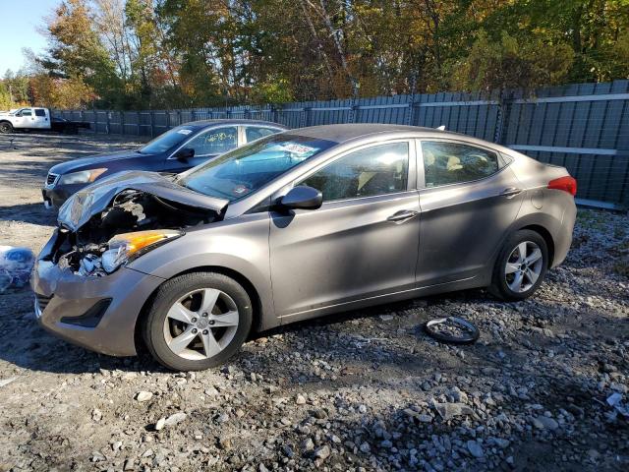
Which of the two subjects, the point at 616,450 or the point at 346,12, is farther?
the point at 346,12

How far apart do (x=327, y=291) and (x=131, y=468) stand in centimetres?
166

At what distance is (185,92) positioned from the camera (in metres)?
35.9

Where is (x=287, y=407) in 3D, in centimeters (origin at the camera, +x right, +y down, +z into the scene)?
(-16, 100, 279)

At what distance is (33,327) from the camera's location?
3.71 meters

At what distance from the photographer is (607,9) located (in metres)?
11.3

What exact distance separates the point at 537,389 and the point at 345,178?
6.20 feet

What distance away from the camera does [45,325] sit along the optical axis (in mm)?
3051

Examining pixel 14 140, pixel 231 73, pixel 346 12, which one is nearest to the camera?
pixel 346 12

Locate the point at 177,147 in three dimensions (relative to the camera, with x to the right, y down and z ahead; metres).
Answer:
(-1.98, -1.27, 6.89)

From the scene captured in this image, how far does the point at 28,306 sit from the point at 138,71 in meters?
43.5

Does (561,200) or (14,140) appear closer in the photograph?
(561,200)

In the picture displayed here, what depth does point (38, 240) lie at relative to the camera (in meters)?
6.14

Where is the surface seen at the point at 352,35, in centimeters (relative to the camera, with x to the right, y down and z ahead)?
(164, -867, 2067)

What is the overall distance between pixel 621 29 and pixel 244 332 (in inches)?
472

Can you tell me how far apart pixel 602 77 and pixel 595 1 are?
78.9 inches

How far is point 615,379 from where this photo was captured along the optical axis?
310 centimetres

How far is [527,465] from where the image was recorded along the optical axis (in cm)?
237

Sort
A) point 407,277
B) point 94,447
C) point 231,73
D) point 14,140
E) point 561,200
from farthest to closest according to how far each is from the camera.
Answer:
point 231,73
point 14,140
point 561,200
point 407,277
point 94,447

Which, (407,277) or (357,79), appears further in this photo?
(357,79)

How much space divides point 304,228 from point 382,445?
4.77 ft

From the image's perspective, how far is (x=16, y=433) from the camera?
2.55m

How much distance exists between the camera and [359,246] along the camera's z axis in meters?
3.46
